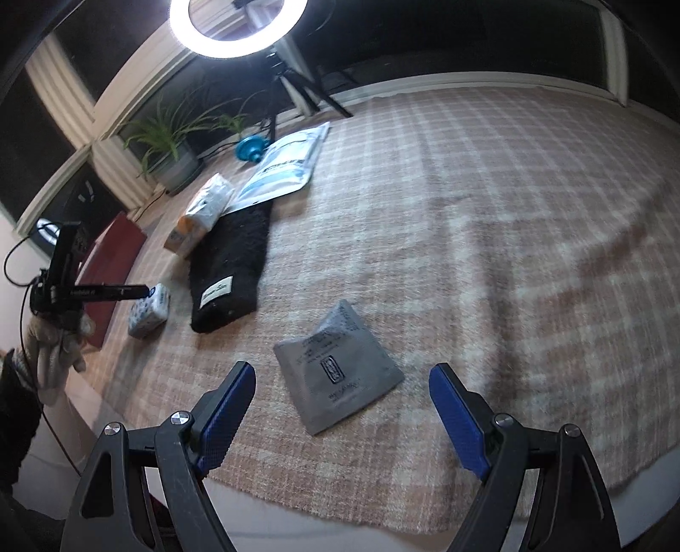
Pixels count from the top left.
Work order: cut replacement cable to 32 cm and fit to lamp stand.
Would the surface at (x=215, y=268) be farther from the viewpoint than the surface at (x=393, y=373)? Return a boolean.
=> true
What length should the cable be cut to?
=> 32 cm
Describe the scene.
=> A checked pinkish cloth covers a surface beside dark windows, with a flat grey packet lying in front of a gripper's two jaws. Further back are a black knitted item, some packages, a potted plant and a lit ring light on a tripod. Another device is held by a gloved hand at the left.
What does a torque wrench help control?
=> How tightly a bolt is turned
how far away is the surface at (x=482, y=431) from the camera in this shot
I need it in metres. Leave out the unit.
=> 0.065
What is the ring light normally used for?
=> Lighting photos or videos
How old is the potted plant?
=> Can't tell from the photo
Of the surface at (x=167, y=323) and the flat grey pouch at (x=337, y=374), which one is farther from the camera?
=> surface at (x=167, y=323)
